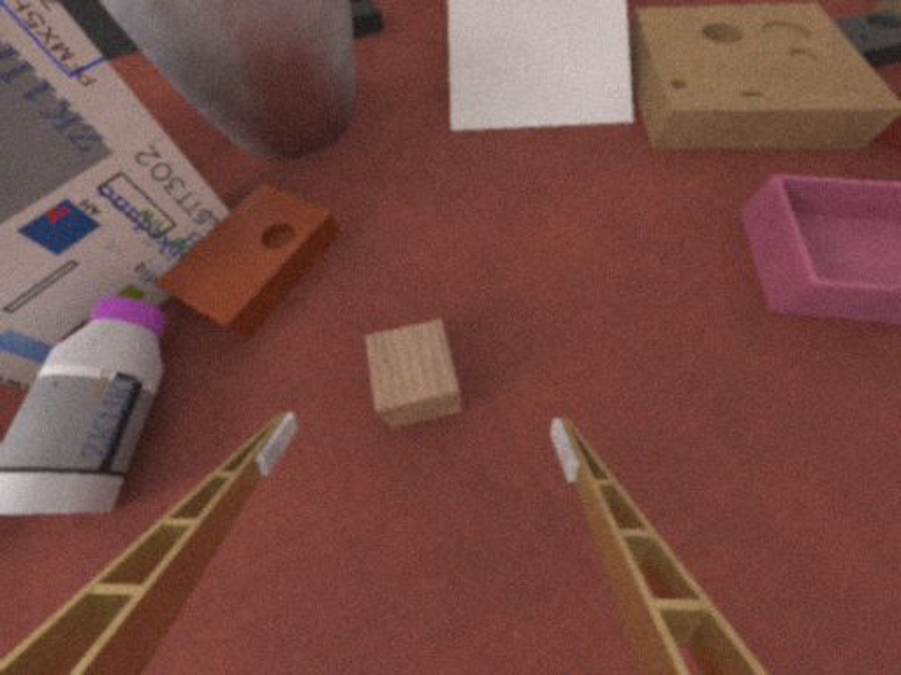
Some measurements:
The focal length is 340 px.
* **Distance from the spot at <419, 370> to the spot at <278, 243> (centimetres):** 14.3 centimetres
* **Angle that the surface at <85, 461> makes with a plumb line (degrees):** 26 degrees
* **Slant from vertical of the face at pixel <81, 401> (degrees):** 51 degrees
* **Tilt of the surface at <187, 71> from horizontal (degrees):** 81 degrees
